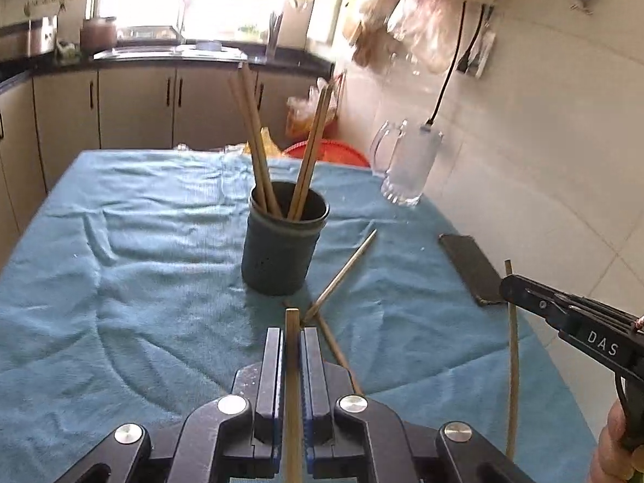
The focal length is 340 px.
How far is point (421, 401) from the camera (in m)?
0.290
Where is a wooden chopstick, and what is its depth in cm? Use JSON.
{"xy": [339, 277], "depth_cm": 40.8}
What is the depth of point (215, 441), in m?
0.064
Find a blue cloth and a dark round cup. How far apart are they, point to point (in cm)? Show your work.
Blue cloth: pixel (120, 312), depth: about 30.3 cm
Dark round cup: pixel (278, 248), depth: about 32.8 cm
Gap in the image plane: about 17.2 cm
Depth gap = 32.8 - 30.3 = 2.5 cm
Straight-line distance = sqrt(gap in the image plane^2 + depth gap^2) = sqrt(17.2^2 + 2.5^2) = 17.4 cm
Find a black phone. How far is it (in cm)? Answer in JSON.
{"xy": [481, 279], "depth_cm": 46.2}
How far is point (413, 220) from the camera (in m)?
0.578
